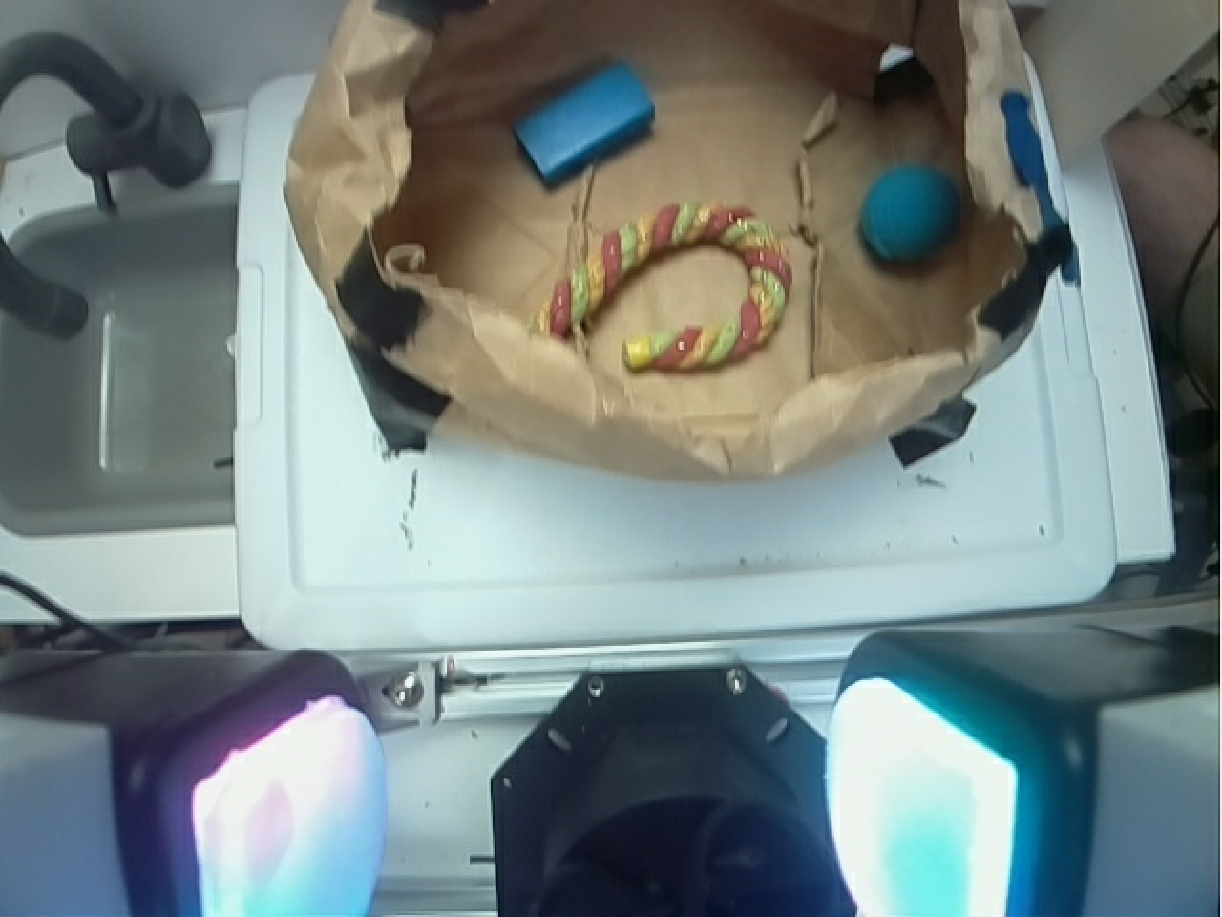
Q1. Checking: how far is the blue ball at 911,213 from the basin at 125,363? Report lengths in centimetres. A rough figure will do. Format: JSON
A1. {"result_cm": 43}

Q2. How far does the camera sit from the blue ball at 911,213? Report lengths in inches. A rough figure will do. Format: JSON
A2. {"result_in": 10}

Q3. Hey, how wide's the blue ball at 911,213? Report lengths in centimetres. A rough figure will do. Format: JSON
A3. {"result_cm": 4}

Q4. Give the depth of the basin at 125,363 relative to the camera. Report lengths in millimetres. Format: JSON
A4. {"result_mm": 362}

